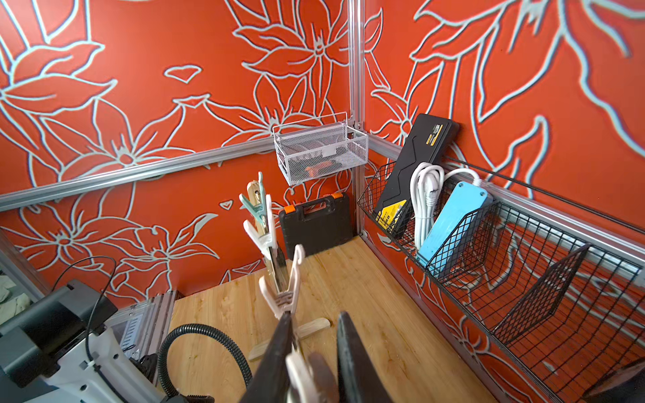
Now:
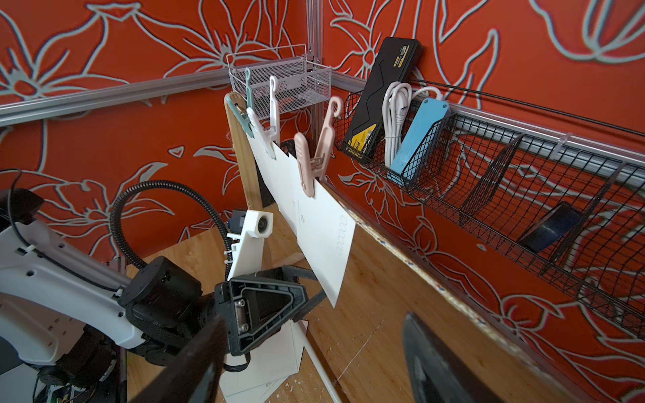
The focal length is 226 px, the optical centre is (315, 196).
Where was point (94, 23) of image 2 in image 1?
[176, 111]
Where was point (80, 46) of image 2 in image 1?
[165, 128]
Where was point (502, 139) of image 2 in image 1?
[561, 242]
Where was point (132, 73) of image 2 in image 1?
[198, 144]
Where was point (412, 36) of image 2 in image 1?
[448, 114]
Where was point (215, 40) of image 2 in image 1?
[265, 114]
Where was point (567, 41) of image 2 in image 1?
[641, 139]
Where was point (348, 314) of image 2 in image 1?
out of view
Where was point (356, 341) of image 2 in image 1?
out of view
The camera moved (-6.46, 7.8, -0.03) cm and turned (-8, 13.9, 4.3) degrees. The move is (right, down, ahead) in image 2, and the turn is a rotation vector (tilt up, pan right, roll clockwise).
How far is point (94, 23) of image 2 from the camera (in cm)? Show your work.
In image 1: (176, 111)
Lens distortion: small, but non-square pixels can throw off triangulation
Depth by eye ≈ 45.8 cm
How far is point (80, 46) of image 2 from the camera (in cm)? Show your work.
In image 1: (165, 128)
Lens distortion: small, but non-square pixels can throw off triangulation
Depth by eye ≈ 46.1 cm
